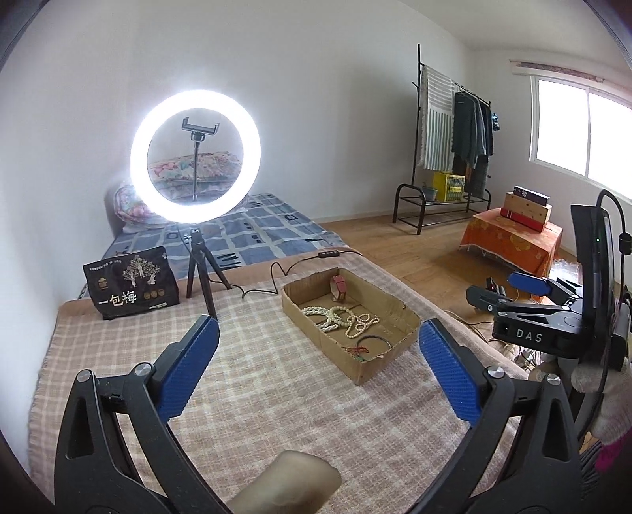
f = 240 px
Input: Guess how far the spot at (357, 384) is from the lens. I need it in feet. Tell me briefly.
Output: Estimated at 1.1 feet.
Input: Guess how far the spot at (323, 169) is from the lens. I need it in feet. Tell me briefly.
Output: Estimated at 6.1 feet.
Input: Guess how far the spot at (221, 50) is from the lens. I need it in feet. Tell me briefly.
Output: Estimated at 3.7 feet.
